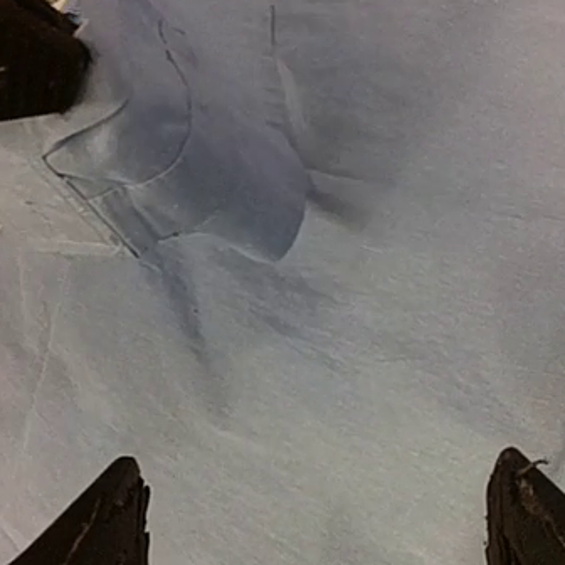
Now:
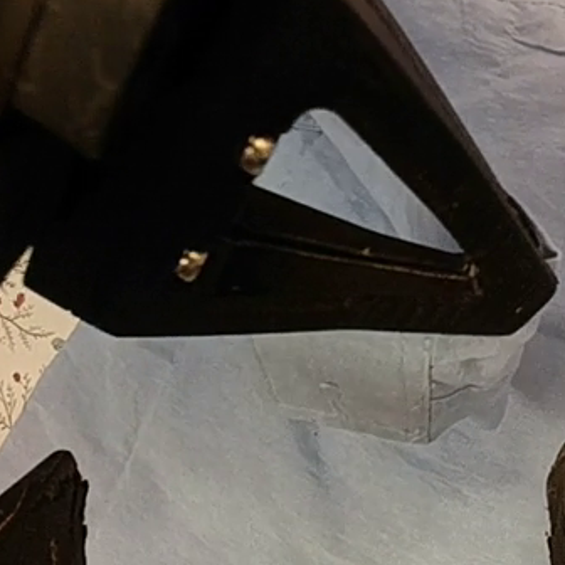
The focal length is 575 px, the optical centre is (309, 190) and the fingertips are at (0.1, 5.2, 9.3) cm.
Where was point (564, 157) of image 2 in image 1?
[423, 13]
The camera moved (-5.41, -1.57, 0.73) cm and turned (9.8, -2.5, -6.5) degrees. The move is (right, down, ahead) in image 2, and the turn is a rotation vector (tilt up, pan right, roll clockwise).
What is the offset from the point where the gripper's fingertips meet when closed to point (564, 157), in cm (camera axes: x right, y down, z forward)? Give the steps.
Same point in image 1: (423, 13)
Lens distortion: too large to triangulate
Estimated depth ≈ 27.8 cm
Right of the camera ≈ 13.2 cm
Down from the camera ≈ -1.7 cm
From the fingertips = (right, down, depth) − fingertips = (13.2, -1.7, 27.8) − (0.1, 5.2, 9.3) = (13.1, -6.9, 18.5) cm
Between the fingers? no
